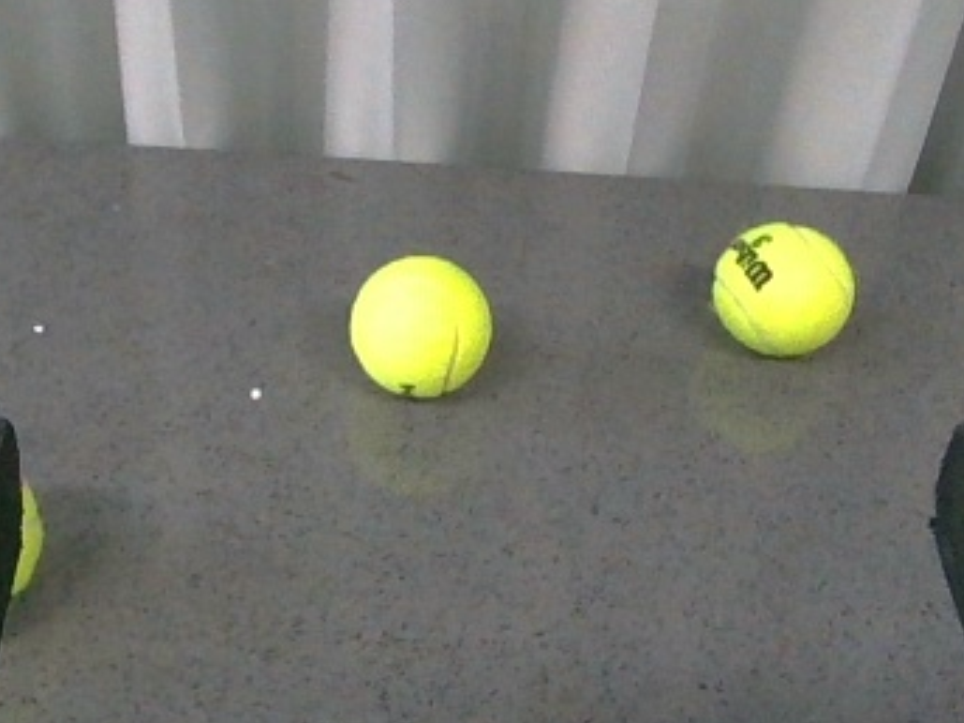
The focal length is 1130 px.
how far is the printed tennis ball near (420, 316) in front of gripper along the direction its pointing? About 13.7 inches.
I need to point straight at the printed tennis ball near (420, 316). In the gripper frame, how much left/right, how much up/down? Right by 0.6 inches, down by 8.7 inches.
